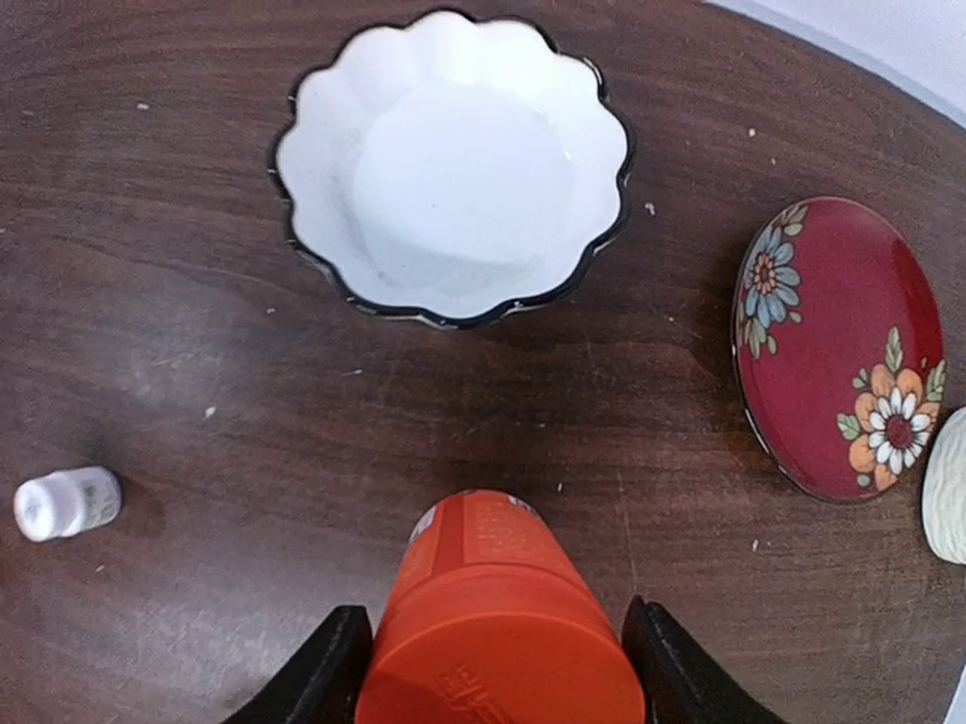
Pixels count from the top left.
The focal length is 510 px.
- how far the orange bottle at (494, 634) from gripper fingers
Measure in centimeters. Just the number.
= 2
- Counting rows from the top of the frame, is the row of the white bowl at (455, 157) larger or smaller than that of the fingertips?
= smaller
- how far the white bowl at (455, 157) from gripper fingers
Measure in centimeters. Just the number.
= 19
